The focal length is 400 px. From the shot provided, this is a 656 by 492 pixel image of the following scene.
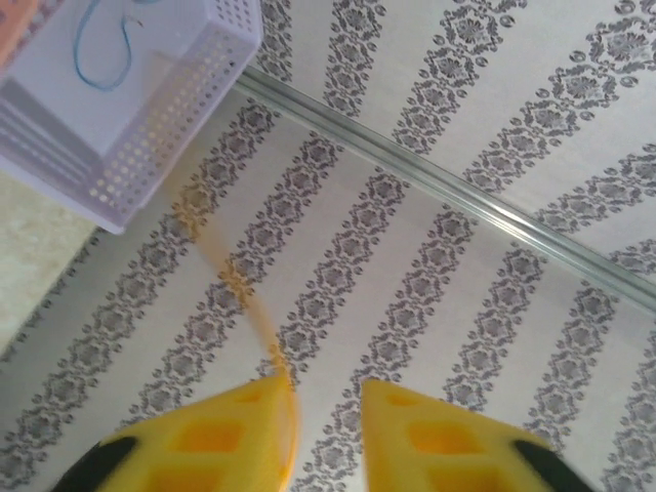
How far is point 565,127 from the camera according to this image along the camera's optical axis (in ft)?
1.598

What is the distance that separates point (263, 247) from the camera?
67.3 cm

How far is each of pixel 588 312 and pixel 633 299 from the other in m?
0.080

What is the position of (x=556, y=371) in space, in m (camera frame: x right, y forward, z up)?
(0.381, 0.647, -0.198)

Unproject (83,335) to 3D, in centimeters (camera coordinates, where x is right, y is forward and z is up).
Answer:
(-37.0, 62.2, -13.4)

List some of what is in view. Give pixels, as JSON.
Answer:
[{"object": "yellow cable", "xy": [233, 282]}, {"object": "blue cable", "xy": [78, 50]}]

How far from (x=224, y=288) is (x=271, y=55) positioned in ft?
1.280

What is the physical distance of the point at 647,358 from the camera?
2.169 feet

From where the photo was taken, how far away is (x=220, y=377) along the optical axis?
0.618 meters

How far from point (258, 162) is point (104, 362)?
407 millimetres

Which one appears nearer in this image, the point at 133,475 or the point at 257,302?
the point at 133,475

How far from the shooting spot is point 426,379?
63.4 centimetres

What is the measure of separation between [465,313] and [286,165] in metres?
0.395

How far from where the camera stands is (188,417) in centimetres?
7.1

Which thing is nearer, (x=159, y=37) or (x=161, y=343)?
(x=159, y=37)

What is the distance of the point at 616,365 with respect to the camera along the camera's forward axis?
0.655 meters

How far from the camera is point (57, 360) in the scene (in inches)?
24.05

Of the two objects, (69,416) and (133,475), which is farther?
(69,416)
